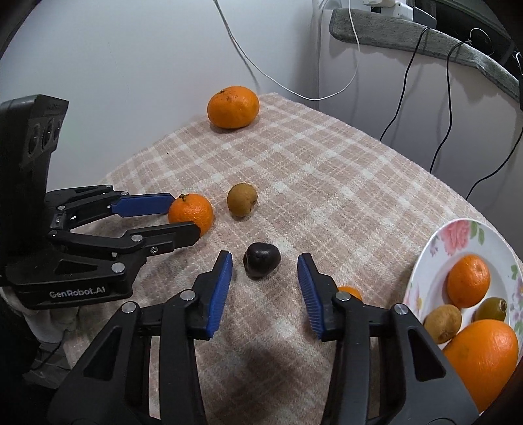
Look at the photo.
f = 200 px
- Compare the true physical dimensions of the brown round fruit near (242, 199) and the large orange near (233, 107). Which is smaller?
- The brown round fruit
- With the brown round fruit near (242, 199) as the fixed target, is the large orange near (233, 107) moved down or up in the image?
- Down
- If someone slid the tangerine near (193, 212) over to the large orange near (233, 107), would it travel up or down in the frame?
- Up
